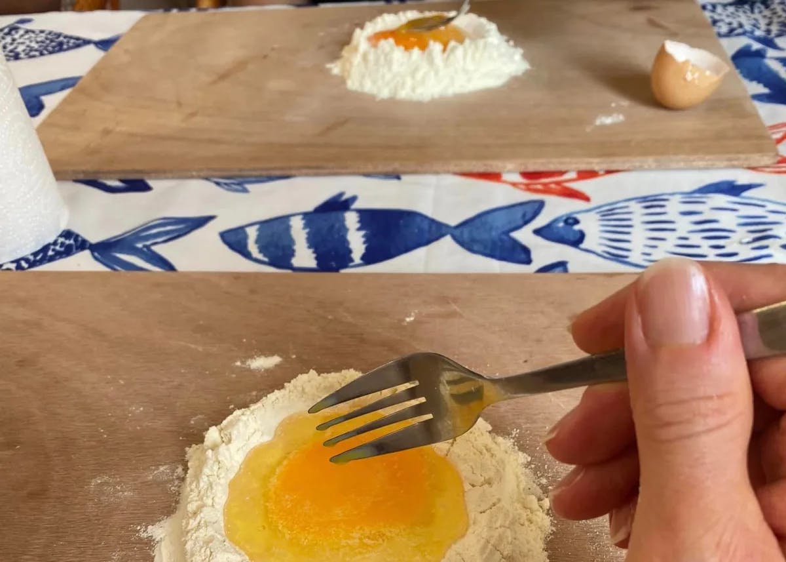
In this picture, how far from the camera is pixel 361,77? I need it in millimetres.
699 millimetres.
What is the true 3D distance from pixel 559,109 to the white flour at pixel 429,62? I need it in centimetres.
9 centimetres.
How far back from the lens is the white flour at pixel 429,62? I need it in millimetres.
689 millimetres.
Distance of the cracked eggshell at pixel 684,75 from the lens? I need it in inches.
25 inches.
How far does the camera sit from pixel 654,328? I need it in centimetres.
38 centimetres.
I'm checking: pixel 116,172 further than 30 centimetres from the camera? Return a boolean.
True
